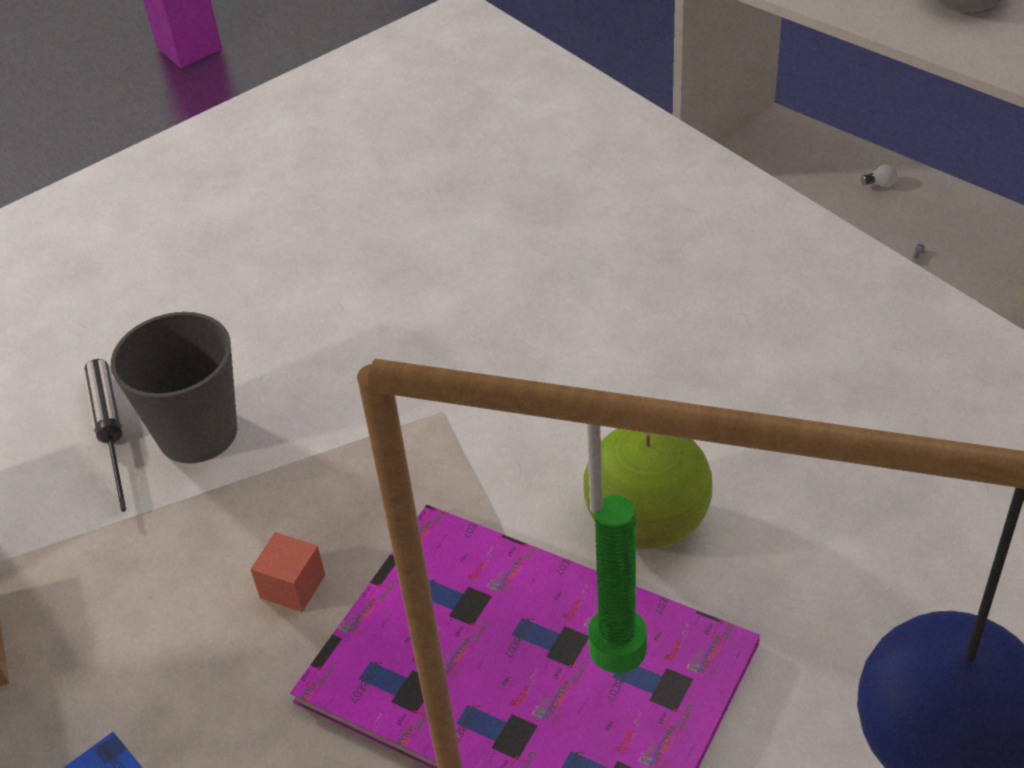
Prompt: Please tell me whether the screwdriver located at 104,412 or the bolt located at 616,590 is farther from the camera.
Response: screwdriver

Prompt: Which is closer to where the photo was taken from, the book located at 525,663 or the cup located at 174,367?
Response: book

Prompt: is the camera less than 200cm away from pixel 965,597
Response: yes

